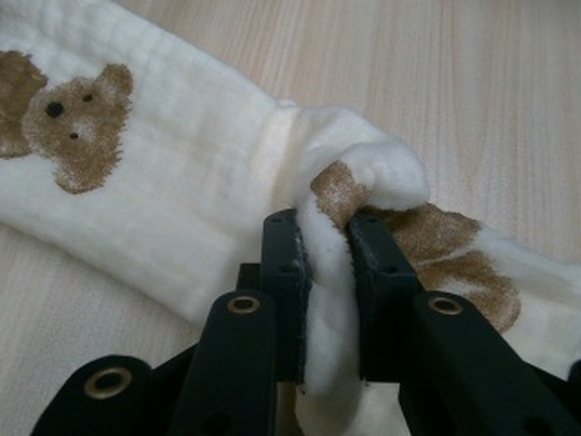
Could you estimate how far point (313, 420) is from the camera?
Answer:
0.084 m
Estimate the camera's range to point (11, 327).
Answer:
0.102 m
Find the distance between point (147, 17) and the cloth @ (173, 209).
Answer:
0.090 m
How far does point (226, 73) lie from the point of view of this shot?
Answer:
0.120 m
